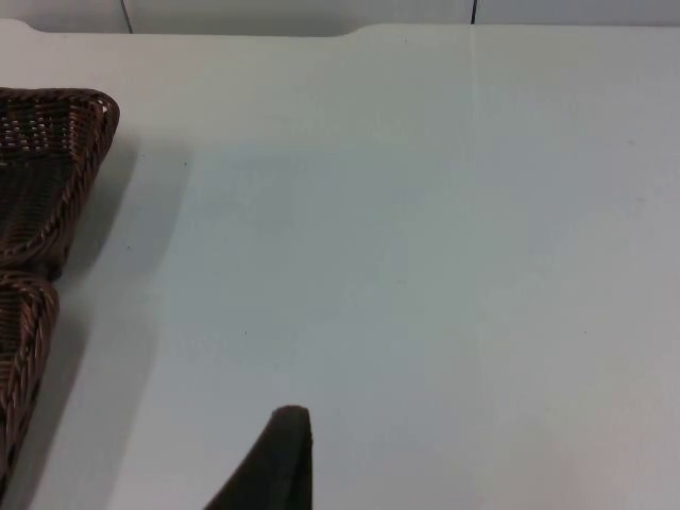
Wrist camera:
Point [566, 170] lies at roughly 0.57 meters from the camera.
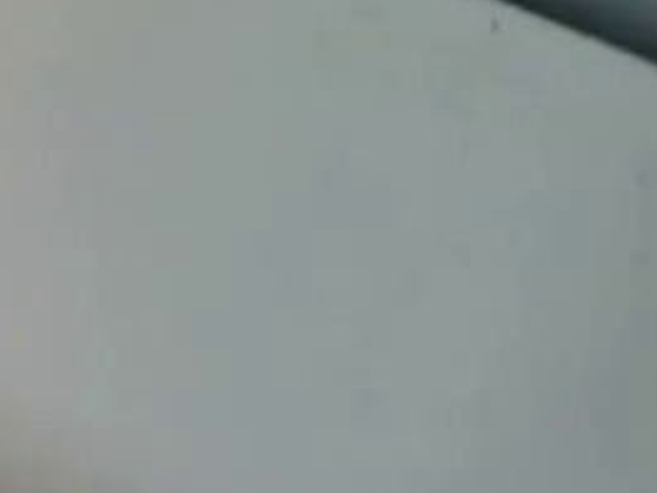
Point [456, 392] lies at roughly 0.36 meters from the camera.
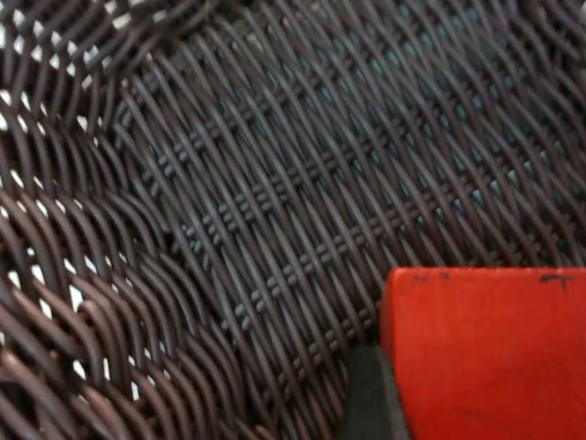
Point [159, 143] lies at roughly 0.16 meters from the camera.
